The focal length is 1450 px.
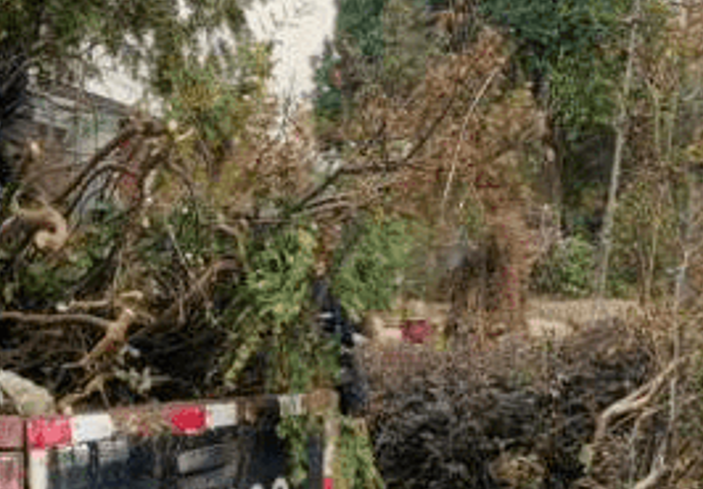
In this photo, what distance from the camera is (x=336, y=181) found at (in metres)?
5.12

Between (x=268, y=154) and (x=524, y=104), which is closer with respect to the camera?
(x=268, y=154)

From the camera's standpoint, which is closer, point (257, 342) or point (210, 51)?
point (257, 342)

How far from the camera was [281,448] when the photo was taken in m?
4.64

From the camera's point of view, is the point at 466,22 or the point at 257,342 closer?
the point at 257,342

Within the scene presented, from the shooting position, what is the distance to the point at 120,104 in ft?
17.3

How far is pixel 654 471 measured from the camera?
5.63 m

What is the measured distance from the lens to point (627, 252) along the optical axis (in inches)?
252

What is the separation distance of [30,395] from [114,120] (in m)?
1.64

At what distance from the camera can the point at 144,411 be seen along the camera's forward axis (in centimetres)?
409

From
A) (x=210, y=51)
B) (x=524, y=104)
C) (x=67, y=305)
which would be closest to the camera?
(x=67, y=305)

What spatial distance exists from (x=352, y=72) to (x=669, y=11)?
1.53m

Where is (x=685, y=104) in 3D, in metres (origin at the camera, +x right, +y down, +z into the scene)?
(1.40, -0.58, 6.36)

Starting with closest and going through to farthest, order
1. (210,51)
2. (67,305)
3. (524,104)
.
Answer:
(67,305), (210,51), (524,104)

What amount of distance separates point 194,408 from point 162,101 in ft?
4.53

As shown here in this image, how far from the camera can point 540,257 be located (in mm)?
15204

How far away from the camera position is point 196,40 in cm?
546

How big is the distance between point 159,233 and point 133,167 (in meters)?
0.24

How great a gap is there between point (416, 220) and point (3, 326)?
5.79ft

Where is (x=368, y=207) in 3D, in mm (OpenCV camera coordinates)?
(57, -128, 5117)

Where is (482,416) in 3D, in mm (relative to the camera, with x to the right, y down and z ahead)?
(587, 778, 6625)

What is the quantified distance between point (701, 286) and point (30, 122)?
264 centimetres

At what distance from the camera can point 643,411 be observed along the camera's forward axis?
580 cm
